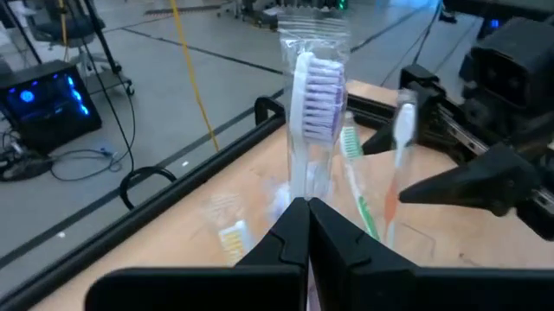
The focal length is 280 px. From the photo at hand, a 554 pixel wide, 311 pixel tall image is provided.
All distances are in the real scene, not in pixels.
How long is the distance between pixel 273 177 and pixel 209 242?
0.136m

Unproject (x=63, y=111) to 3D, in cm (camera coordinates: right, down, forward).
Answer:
(-152.7, -32.9, 196.3)

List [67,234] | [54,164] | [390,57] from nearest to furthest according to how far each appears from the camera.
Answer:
[67,234]
[54,164]
[390,57]

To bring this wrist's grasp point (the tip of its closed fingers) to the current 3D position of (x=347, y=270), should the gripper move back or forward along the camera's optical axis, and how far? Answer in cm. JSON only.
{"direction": "back", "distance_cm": 5.0}

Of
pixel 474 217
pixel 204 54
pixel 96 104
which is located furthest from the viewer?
pixel 204 54

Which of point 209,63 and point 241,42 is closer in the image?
point 209,63

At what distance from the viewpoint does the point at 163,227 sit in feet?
1.175

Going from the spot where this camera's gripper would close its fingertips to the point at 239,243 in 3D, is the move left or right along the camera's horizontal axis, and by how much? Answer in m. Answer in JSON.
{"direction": "left", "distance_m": 0.058}

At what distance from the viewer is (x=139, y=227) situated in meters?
0.355

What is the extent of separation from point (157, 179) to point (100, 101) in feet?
4.544

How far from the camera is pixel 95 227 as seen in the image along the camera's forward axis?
4.672 feet

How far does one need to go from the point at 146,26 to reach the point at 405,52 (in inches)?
153.70

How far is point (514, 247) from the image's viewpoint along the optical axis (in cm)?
32.1

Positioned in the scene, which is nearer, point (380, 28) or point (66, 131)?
point (66, 131)

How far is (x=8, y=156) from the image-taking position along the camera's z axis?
1.835 metres

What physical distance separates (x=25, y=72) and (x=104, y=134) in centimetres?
58.4

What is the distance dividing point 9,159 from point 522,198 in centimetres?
254.2

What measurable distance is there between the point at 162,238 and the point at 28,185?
6.319 feet

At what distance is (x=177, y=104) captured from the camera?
243.2cm

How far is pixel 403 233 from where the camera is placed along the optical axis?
1.117 feet

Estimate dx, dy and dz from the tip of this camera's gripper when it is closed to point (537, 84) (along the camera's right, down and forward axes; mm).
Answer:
(156, -67, 69)

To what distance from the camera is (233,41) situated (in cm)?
372.5

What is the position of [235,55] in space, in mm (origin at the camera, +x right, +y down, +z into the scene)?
(-524, -1217, 3313)

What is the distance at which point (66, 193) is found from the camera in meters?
1.623

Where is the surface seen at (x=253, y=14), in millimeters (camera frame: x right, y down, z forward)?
(-406, -2243, 4335)

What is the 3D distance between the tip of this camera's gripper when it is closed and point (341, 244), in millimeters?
42

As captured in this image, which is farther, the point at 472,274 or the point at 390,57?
the point at 390,57
